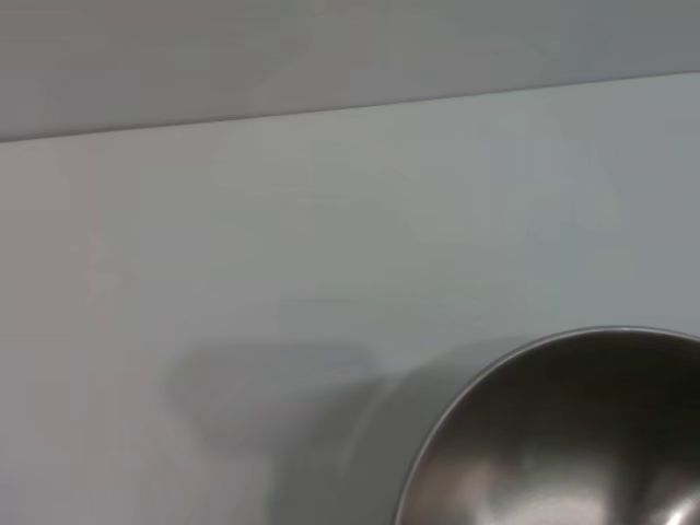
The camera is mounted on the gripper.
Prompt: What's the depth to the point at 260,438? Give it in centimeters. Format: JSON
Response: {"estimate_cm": 33.2}

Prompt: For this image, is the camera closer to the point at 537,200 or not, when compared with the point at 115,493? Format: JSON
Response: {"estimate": false}

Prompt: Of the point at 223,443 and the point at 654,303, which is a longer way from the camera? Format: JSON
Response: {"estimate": "point at 654,303"}

